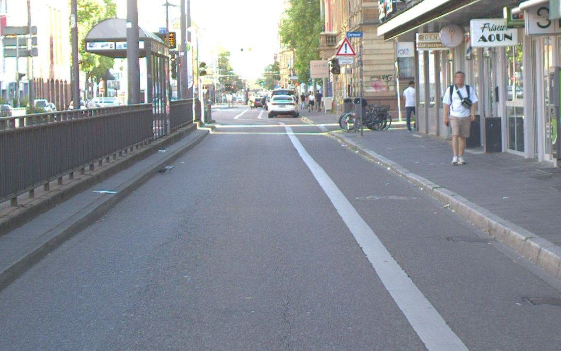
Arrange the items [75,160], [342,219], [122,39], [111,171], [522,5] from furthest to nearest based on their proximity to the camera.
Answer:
1. [122,39]
2. [522,5]
3. [111,171]
4. [75,160]
5. [342,219]

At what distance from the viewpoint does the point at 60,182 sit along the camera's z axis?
21353 mm

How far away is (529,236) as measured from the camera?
696 inches

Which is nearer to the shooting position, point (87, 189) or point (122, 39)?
point (87, 189)

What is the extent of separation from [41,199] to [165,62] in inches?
937

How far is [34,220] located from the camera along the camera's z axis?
17.5m

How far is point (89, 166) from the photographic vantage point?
25.0 meters

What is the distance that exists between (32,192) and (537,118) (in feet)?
63.8

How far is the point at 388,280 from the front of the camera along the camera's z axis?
45.3 ft

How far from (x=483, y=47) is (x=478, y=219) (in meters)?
19.9

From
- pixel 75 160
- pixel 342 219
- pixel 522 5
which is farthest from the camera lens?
pixel 522 5

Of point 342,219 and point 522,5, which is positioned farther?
point 522,5

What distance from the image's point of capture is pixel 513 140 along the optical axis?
119ft

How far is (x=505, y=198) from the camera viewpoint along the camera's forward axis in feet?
71.2

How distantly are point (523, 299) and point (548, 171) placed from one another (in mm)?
14000

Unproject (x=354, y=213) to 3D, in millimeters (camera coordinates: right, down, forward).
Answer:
(901, 451, 20883)

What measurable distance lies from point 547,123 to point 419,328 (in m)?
22.2

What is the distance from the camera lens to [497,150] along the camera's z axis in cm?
3400

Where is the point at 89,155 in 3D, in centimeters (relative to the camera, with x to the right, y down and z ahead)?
(-270, -28, 2438)

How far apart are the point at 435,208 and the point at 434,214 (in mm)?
923

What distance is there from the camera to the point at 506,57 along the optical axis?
37553mm

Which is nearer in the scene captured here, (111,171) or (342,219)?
(342,219)

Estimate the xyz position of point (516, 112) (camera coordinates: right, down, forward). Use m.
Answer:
(4.94, -1.31, 36.11)
